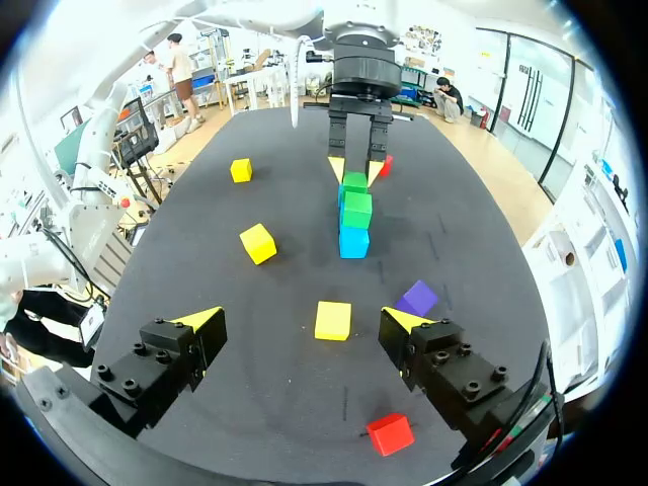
- To touch the yellow cube at (x=257, y=240) and then the green cube at (x=356, y=210), should the gripper travel to the right or left?
- Right.
- From the camera's view, which side of the yellow cube at (x=257, y=240) should you push, left or right, to slide it away from the green cube at (x=356, y=210)?
- Right.
